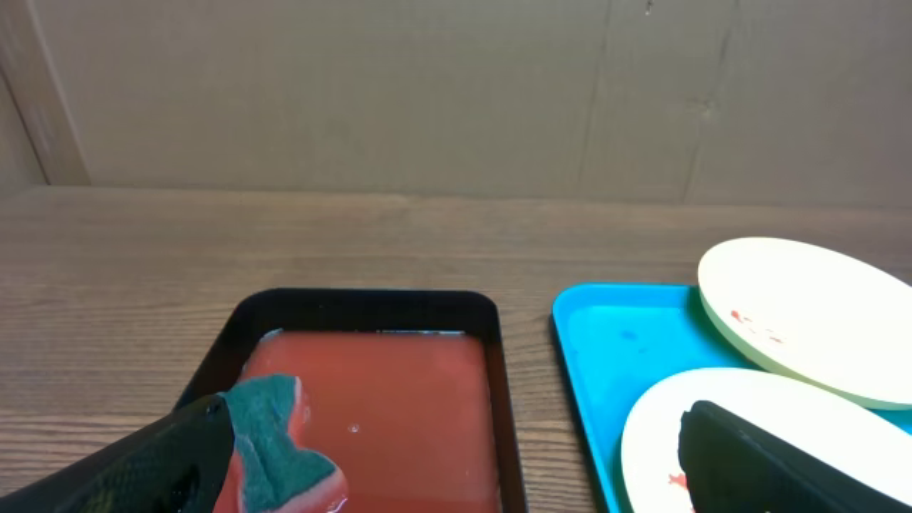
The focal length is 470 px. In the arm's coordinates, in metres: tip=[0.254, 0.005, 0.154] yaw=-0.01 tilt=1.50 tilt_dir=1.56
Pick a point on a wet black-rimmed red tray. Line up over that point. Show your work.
Wet black-rimmed red tray: at (334, 311)
Going straight down, the gripper lands: below the image
Gap right in the image ≈ -0.090 m
Gap up in the image ≈ 0.222 m
Image right, in the arm's axes = (cos(yaw), sin(yaw)) = (cos(-0.01), sin(-0.01)) = (1.000, -0.010)
Image up, in the arm's axes = (-sin(yaw), cos(yaw)) = (0.010, 1.000)
Move = gap right · image right + gap up · image up = -0.090 · (1.000, -0.010) + 0.222 · (0.010, 1.000) = (-0.088, 0.223) m
Target = tip + move = (0.254, 0.005) + (-0.088, 0.223) = (0.166, 0.228) m
Distance to move = √((-0.088)² + 0.223²) = 0.240 m
Lined up before the move (within 0.02 m)? 0.240 ≥ 0.02, so no
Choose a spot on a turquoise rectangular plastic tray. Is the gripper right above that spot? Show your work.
Turquoise rectangular plastic tray: at (637, 335)
Going straight down, the gripper lands: below the image
Gap right in the image ≈ 0.151 m
Gap up in the image ≈ 0.226 m
Image right, in the arm's axes = (cos(yaw), sin(yaw)) = (cos(-0.01), sin(-0.01)) = (1.000, -0.010)
Image up, in the arm's axes = (-sin(yaw), cos(yaw)) = (0.010, 1.000)
Move = gap right · image right + gap up · image up = 0.151 · (1.000, -0.010) + 0.226 · (0.010, 1.000) = (0.153, 0.224) m
Target = tip + move = (0.254, 0.005) + (0.153, 0.224) = (0.407, 0.229) m
Distance to move = √(0.153² + 0.224²) = 0.271 m
Lined up (within 0.02 m)? 0.271 ≥ 0.02, so no
